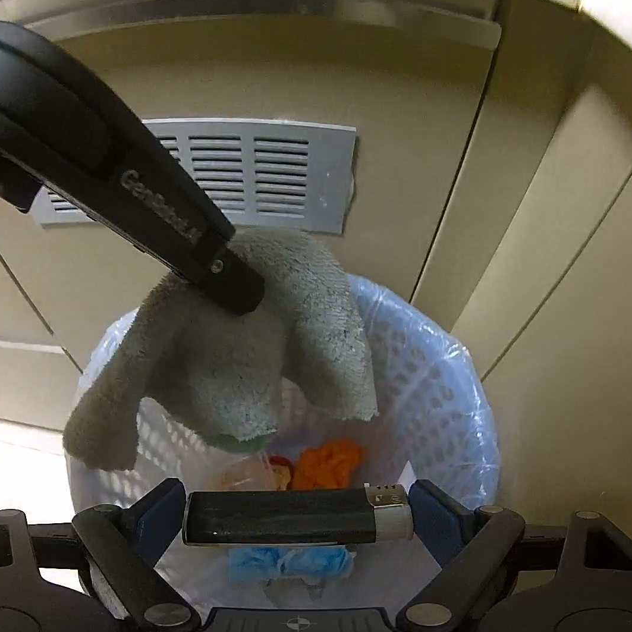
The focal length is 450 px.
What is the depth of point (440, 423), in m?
0.260
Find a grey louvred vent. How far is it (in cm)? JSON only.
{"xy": [262, 177], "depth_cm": 23.4}
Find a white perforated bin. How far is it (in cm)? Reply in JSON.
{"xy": [441, 384], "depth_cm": 25.6}
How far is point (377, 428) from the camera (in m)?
0.325
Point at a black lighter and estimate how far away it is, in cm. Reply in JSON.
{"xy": [286, 518], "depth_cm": 12.1}
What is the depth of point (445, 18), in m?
0.137
